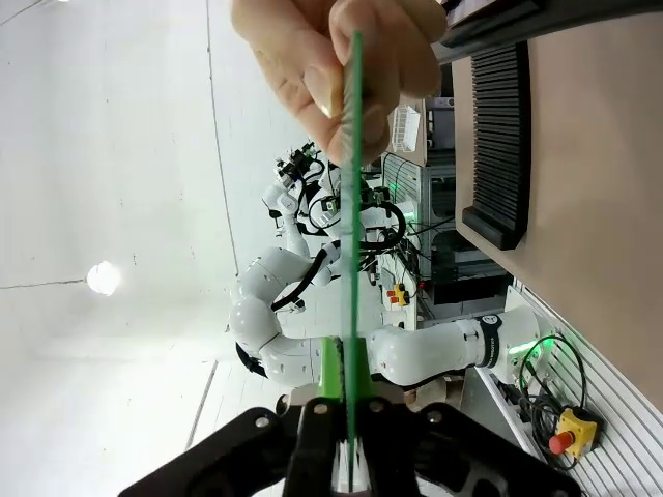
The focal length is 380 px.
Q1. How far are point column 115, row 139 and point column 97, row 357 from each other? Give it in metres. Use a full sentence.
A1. In the real scene, point column 115, row 139 and point column 97, row 357 are separated by 2.86m, point to point.

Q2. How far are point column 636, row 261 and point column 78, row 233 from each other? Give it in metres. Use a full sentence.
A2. In the real scene, point column 636, row 261 and point column 78, row 233 are separated by 5.85m, point to point.

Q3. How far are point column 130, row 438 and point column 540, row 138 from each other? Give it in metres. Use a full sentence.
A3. In the real scene, point column 130, row 438 and point column 540, row 138 are separated by 3.82m, point to point.

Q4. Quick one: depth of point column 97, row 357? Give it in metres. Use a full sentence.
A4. The camera is separated from point column 97, row 357 by 3.97m.

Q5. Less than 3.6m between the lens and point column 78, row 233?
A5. no

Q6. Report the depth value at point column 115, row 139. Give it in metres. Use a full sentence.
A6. Measured from the camera, point column 115, row 139 is 4.21m away.

